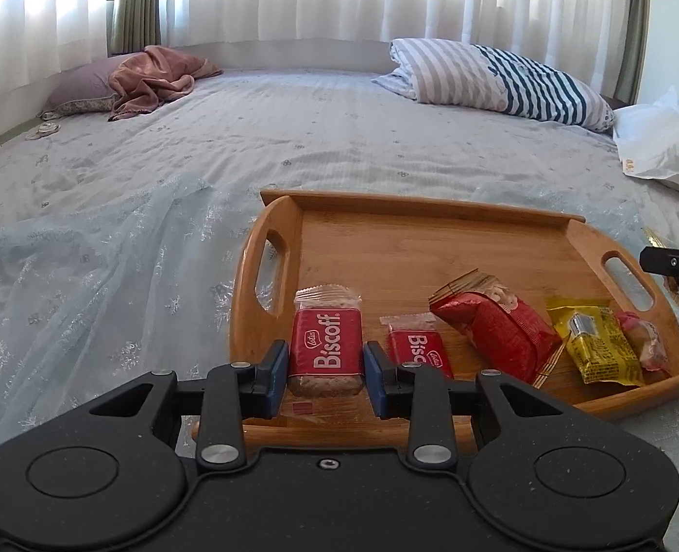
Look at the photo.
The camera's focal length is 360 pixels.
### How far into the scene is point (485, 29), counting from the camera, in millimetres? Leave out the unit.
1209

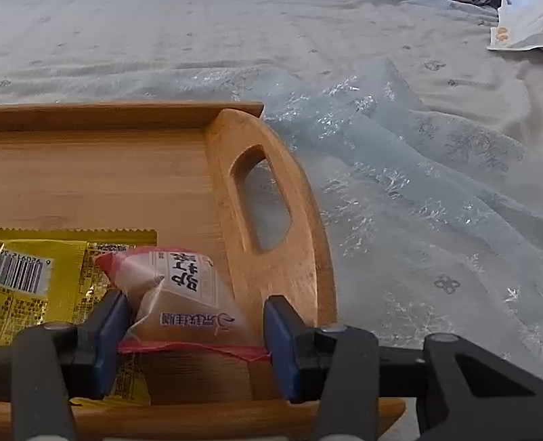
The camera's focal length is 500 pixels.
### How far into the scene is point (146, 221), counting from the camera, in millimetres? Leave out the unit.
246

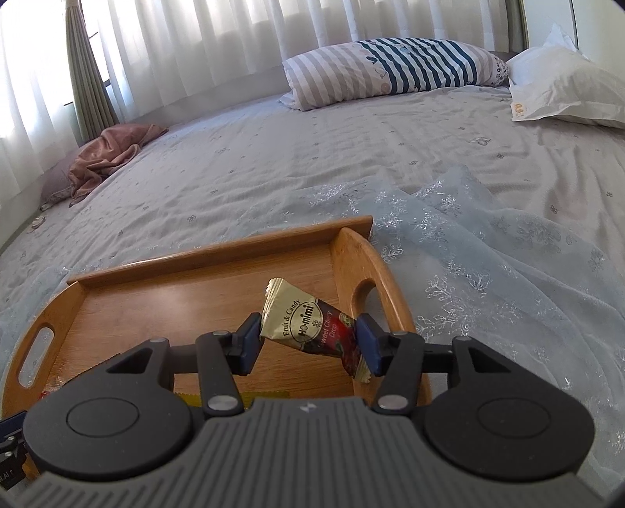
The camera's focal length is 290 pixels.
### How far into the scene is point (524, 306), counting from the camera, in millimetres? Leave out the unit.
158

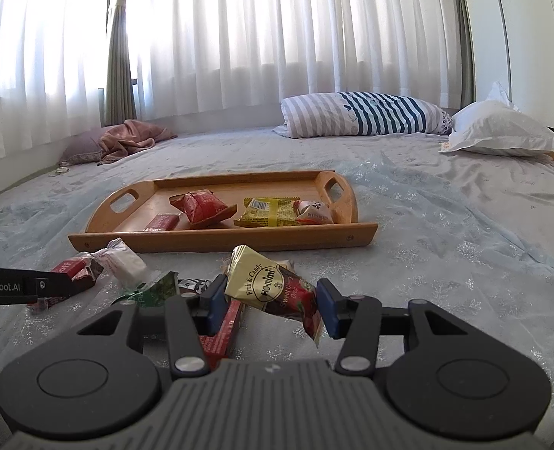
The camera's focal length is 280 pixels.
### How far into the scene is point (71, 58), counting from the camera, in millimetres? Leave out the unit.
1033

